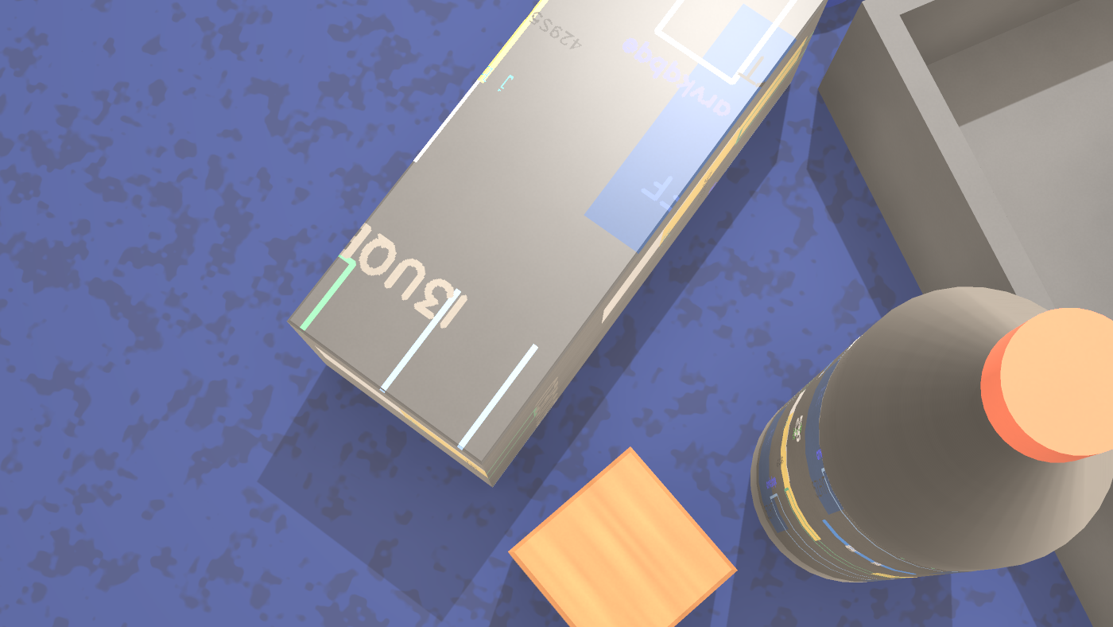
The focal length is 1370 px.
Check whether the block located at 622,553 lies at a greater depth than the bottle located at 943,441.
yep
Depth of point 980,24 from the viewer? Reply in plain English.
Maybe 49.1 centimeters.
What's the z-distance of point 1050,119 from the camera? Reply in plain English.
The camera is 50.8 centimeters from point 1050,119.
